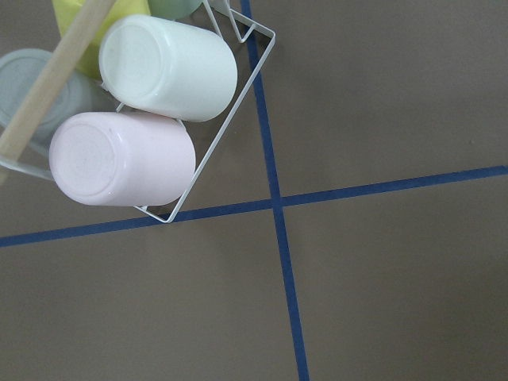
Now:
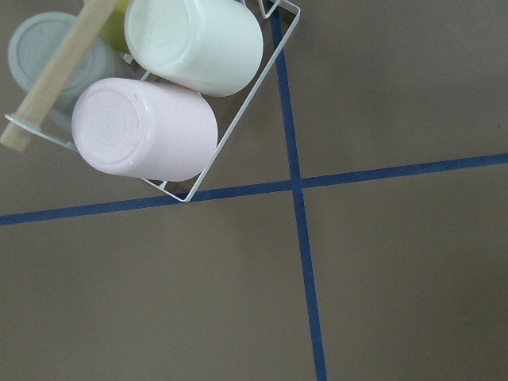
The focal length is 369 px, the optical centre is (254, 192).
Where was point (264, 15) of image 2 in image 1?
[240, 39]
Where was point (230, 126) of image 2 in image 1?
[210, 147]
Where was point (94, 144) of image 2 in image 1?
[70, 176]
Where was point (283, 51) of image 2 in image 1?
[260, 73]
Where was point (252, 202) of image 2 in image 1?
[234, 221]
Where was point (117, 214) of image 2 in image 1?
[100, 237]
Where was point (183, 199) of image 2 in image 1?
[166, 220]
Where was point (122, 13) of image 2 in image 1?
[97, 48]
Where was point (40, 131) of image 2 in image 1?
[18, 165]
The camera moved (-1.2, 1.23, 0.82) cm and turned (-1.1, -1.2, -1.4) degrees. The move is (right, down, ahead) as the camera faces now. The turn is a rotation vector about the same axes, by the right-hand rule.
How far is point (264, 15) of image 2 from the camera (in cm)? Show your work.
Match in image 1: (240, 39)
Lens distortion: small
With the camera's turn undone = (240, 39) rotated by (1.1, 1.2, 1.4) degrees = (252, 31)
Disparity in y = 31 − 15 = 16 px
Pixels from centre = 31 − 192 = -161 px
Depth = (focal length × move down − pixels from centre × move ahead) ÷ disparity = (369 × 1.23 − (-161) × 0.82) ÷ 16 = (453.87 − (-132.02)) ÷ 16 = 585.89 ÷ 16 = 36.6 cm
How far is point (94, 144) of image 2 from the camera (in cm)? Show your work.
Match in image 1: (70, 176)
Lens distortion: small
With the camera's turn undone = (70, 176) rotated by (1.1, 1.2, 1.4) degrees = (80, 165)
Disparity in y = 165 − 144 = 21 px
Pixels from centre = 165 − 192 = -27 px
Depth = (focal length × move down − pixels from centre × move ahead) ÷ disparity = (369 × 1.23 − (-27) × 0.82) ÷ 21 = (453.87 − (-22.14)) ÷ 21 = 476.01 ÷ 21 = 22.7 cm
